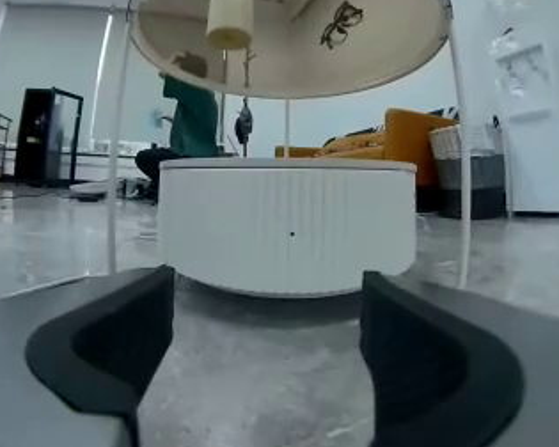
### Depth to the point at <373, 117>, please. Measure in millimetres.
2184 millimetres.

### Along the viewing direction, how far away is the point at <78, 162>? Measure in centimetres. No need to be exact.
266 centimetres.

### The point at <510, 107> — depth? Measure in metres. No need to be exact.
0.93 metres.

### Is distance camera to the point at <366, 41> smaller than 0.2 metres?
Nope.

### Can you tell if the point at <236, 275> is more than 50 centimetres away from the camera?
Nope.

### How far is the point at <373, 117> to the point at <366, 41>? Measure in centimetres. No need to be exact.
196 centimetres.

